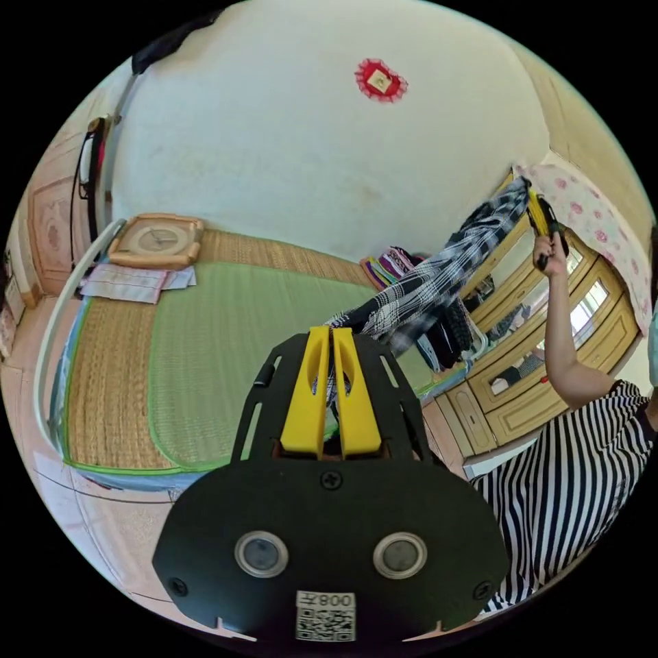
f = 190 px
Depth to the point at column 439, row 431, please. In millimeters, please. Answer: Around 1423 millimetres.
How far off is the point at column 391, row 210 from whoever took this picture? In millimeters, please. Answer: Around 898 millimetres.
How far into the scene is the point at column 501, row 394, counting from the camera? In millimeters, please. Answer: Around 1082 millimetres.
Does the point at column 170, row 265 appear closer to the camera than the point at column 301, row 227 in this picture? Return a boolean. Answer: True
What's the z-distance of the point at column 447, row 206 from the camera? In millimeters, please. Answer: Around 974 millimetres.
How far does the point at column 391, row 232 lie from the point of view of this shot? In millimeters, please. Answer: Around 1033 millimetres.
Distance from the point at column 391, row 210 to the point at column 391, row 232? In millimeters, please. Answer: Around 151 millimetres.
